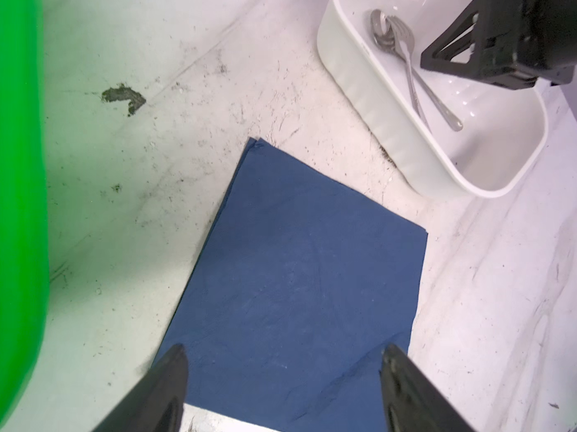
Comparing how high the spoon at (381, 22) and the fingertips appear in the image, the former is higher.
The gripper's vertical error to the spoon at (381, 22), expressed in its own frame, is 117 millimetres up.
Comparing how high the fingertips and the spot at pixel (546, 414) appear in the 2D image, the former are higher.
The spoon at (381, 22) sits 366 millimetres from the gripper's fingertips.
